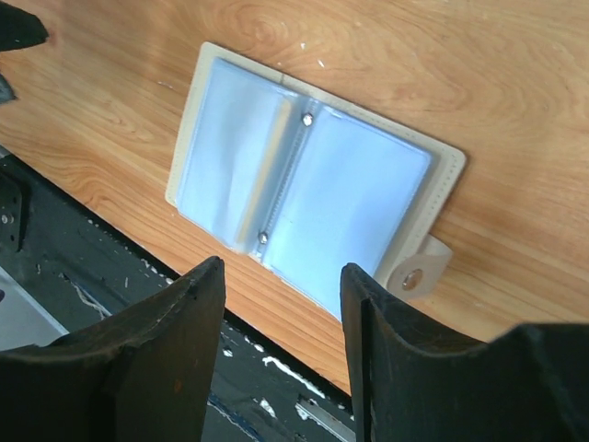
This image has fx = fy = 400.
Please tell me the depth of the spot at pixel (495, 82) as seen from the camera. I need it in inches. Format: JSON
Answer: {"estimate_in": 6.3}
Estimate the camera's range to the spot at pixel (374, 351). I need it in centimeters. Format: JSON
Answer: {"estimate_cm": 8.0}
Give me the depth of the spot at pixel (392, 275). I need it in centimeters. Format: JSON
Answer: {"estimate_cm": 18.8}
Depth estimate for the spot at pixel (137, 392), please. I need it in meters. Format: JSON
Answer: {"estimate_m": 0.068}
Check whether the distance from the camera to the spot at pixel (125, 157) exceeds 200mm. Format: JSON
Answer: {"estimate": true}
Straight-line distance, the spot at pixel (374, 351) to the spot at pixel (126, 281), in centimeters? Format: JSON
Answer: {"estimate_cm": 27.4}
